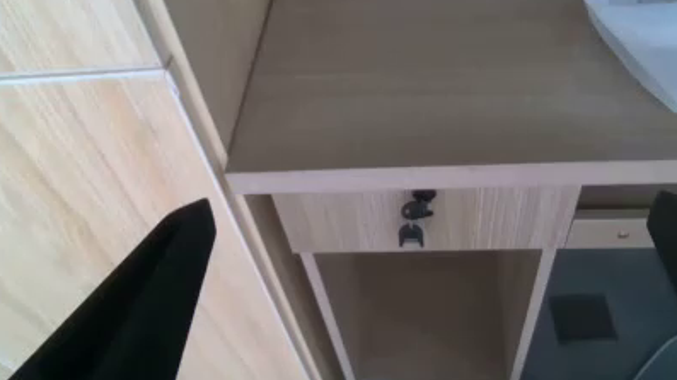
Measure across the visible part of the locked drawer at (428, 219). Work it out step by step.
Real size ≈ 28.0 cm
Edge pixels: (284, 223), (570, 217)
Apparent size = √((570 - 284)² + (223 - 217)²) = 286 px
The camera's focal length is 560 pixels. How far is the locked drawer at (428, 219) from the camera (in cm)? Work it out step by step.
Distance = focal length × real size / apparent size = 560 × 28.0 / 286 = 54.8 cm
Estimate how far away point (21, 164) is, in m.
0.483
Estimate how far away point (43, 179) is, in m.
0.498
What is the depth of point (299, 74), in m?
0.562
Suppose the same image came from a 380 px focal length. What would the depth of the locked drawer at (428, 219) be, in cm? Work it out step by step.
Distance = focal length × real size / apparent size = 380 × 28.0 / 286 = 37.2 cm
